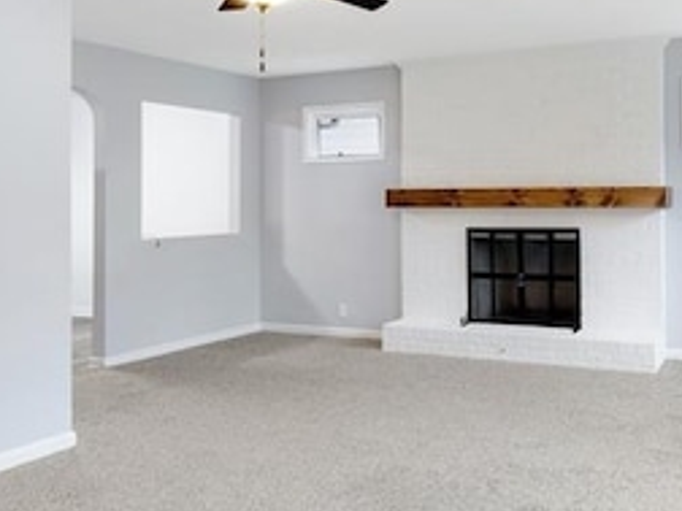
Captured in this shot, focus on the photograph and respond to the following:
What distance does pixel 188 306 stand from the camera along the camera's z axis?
6.68m

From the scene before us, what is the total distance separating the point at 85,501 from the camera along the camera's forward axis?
344cm

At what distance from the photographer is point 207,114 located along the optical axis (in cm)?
720

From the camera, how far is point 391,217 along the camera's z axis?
6.55 meters

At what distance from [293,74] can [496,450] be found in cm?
442

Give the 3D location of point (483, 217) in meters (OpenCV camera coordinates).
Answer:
(1.20, -0.32, 5.91)

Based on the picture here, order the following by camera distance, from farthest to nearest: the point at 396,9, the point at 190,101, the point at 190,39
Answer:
1. the point at 190,101
2. the point at 190,39
3. the point at 396,9

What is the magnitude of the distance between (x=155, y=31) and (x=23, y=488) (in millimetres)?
3005

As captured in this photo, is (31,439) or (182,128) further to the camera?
(182,128)

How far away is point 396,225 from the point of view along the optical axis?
652 cm

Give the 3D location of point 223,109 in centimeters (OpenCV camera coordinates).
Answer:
(-97, -134, 689)

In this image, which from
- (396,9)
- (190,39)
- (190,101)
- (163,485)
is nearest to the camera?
(163,485)

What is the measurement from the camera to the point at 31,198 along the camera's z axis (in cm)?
398

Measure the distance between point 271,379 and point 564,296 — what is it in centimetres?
226

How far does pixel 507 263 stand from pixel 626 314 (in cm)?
107

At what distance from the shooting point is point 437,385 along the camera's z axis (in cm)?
493

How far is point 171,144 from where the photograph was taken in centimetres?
756

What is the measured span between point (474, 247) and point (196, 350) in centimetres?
245

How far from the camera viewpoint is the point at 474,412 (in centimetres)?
426

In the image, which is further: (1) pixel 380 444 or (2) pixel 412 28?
(2) pixel 412 28

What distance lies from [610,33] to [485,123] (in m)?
1.30

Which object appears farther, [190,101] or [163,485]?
[190,101]

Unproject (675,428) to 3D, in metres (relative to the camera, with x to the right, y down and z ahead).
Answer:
(1.79, 0.93, 3.68)
